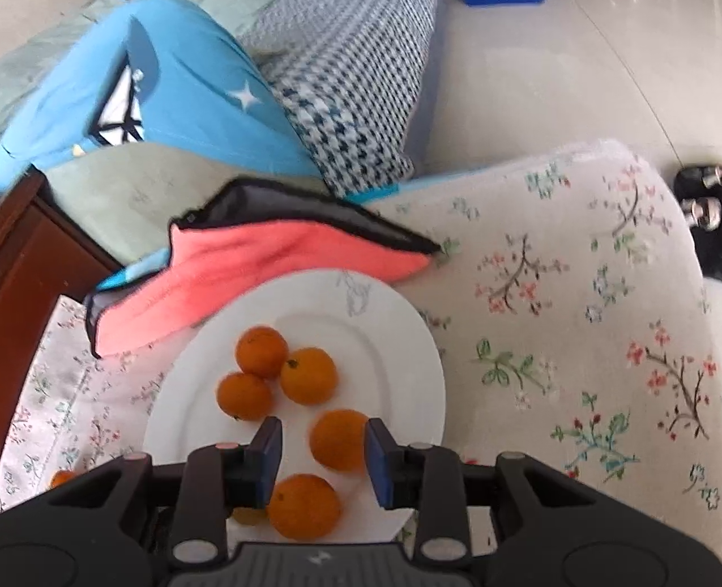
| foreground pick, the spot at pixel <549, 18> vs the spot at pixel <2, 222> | The spot at pixel <2, 222>. |
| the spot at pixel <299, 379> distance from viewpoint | 8.4 inches. |
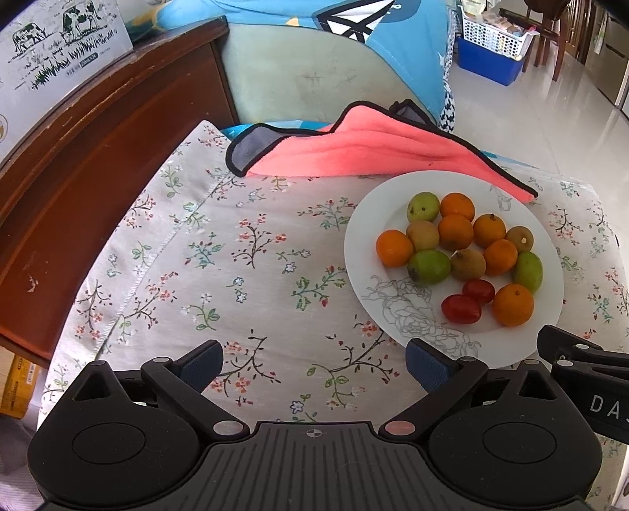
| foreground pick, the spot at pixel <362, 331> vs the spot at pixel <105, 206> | The spot at pixel <362, 331>. |
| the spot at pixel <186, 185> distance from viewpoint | 12.1 inches. |
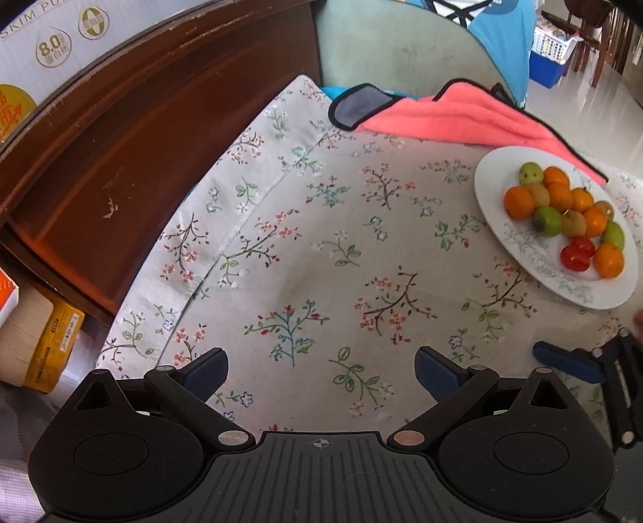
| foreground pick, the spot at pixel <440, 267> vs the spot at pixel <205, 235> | The spot at pixel <440, 267>. |
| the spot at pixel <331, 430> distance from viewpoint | 6.5 inches. |
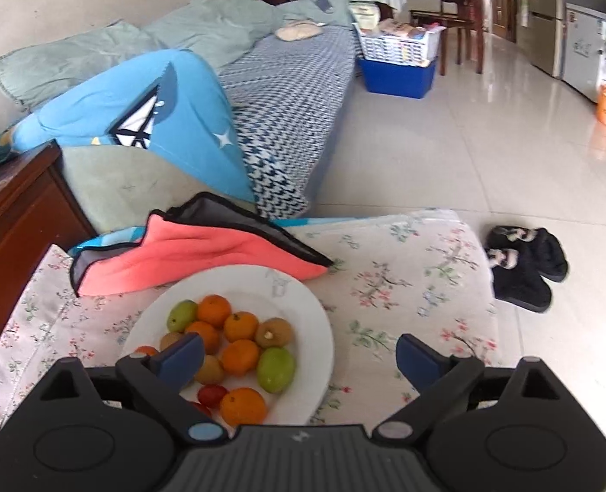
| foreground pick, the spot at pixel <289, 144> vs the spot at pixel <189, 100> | The spot at pixel <189, 100>. |
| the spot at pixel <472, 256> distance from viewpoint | 12.1 inches. |
